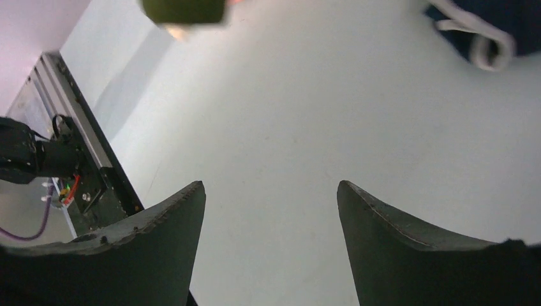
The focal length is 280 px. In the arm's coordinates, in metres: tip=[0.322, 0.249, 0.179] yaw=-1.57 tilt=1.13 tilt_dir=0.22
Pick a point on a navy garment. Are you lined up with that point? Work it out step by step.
Navy garment: pixel (511, 16)
Where the gripper would land if lowered vertically: (337, 196)
Offset right in the image ≈ 0.155 m
Offset up in the image ≈ 0.139 m
Image right, in the arm's axes = (cos(yaw), sin(yaw)) = (cos(-1.57), sin(-1.57)) = (0.001, -1.000)
Image up, in the arm's axes = (-sin(yaw), cos(yaw)) = (1.000, 0.001)
Move = offset right · image right + offset up · image up = 0.155 · (0.001, -1.000) + 0.139 · (1.000, 0.001) = (0.139, -0.155) m
Goal = tip + move = (0.322, 0.249) + (0.139, -0.155) = (0.461, 0.094) m
Length of the move = √(0.139² + (-0.155)²) = 0.208 m
Lined up (within 0.02 m)? 0.208 ≥ 0.02, so no
